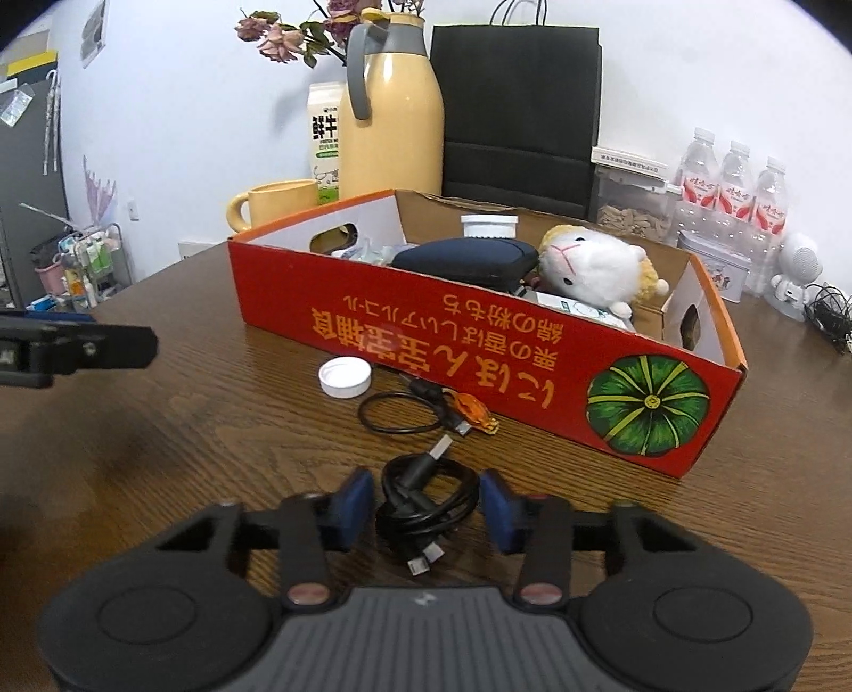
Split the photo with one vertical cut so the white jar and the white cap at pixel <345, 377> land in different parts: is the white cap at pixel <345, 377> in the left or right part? left
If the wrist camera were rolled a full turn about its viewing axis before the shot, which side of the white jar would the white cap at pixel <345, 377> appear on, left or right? left
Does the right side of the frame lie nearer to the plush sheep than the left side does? yes
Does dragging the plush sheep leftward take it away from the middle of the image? no
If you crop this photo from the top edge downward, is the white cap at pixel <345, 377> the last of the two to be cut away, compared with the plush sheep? yes
